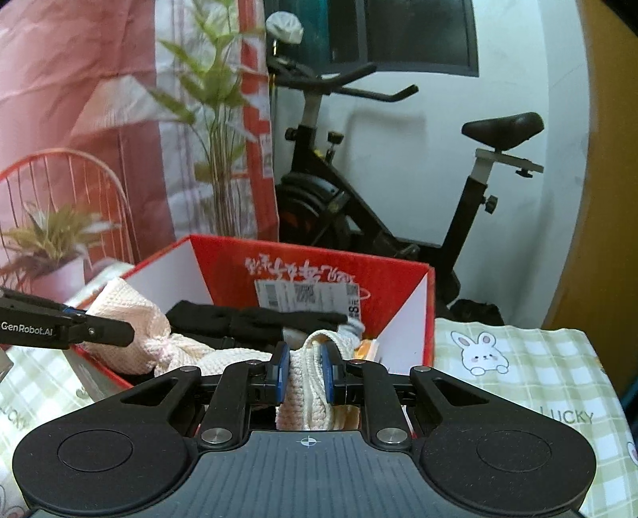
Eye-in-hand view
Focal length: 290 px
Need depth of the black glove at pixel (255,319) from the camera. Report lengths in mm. approximately 263 millimeters
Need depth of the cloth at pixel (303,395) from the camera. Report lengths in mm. approximately 119 millimeters
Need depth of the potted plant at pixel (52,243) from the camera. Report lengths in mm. approximately 448 millimeters
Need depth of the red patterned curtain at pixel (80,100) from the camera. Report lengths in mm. approximately 395 millimeters
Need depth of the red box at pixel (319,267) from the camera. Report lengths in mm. approximately 317 millimeters
